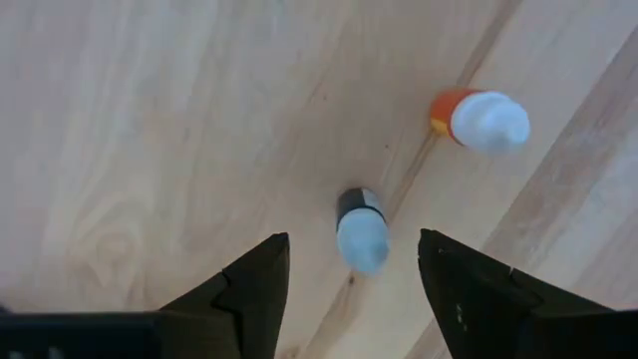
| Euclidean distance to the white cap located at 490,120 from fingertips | 56 millimeters |
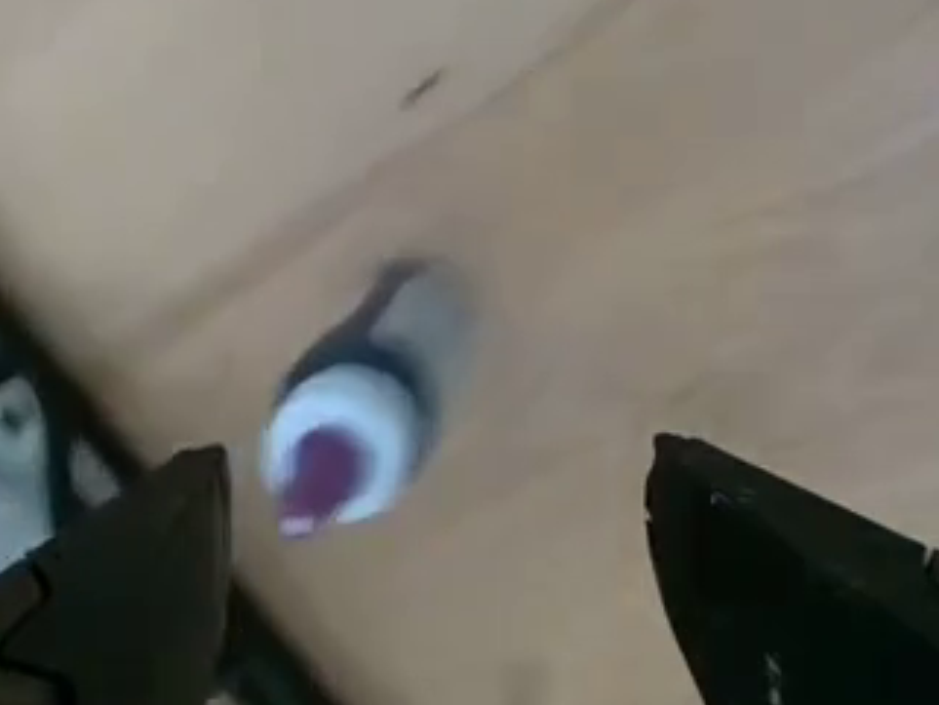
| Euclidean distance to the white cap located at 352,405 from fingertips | 75 millimeters |
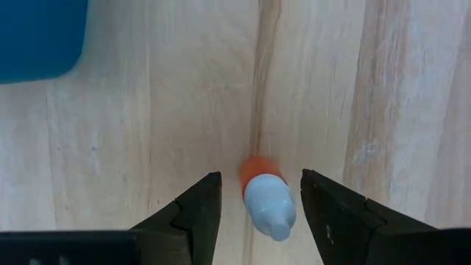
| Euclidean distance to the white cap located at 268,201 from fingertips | 23 millimeters |
